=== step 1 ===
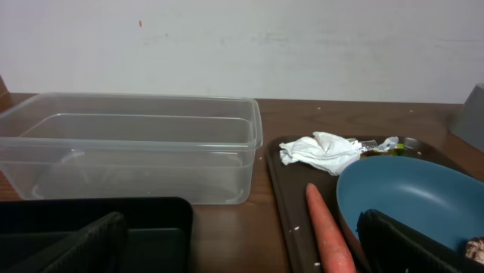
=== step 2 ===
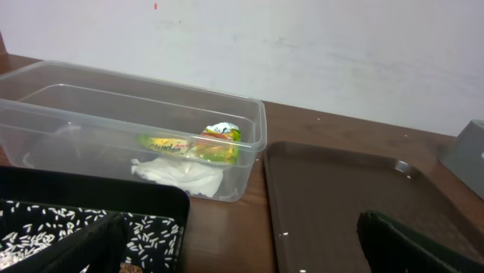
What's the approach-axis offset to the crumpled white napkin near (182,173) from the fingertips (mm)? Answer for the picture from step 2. 171 mm.
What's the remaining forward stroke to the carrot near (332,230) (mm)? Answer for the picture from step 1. 114 mm.
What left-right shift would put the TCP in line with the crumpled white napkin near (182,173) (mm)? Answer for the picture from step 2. Left by 72 mm.
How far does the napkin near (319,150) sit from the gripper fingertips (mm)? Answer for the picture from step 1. 311 mm.
